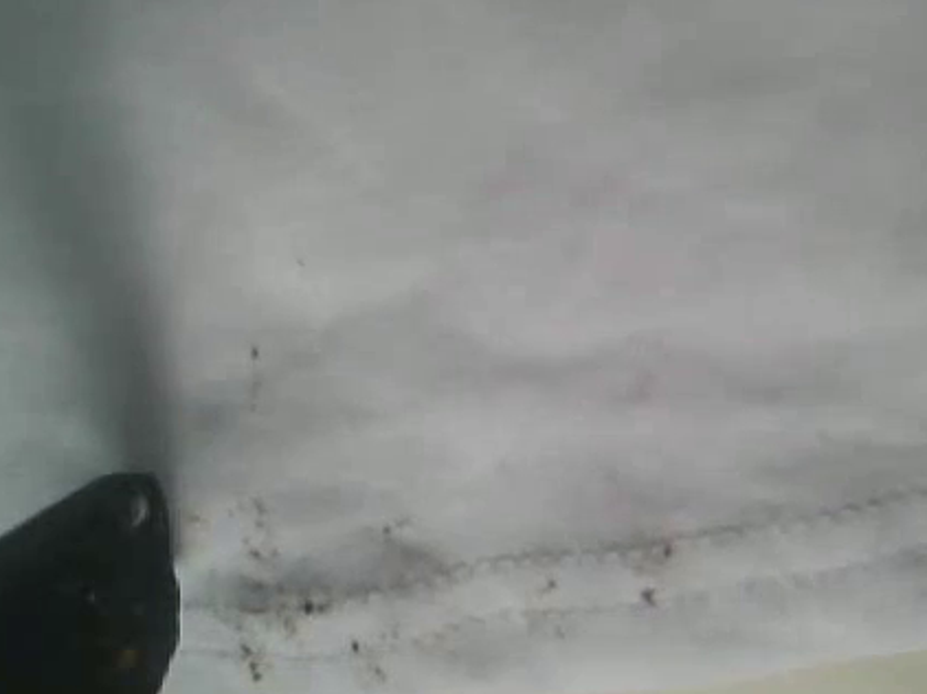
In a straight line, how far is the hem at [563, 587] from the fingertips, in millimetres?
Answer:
10 mm
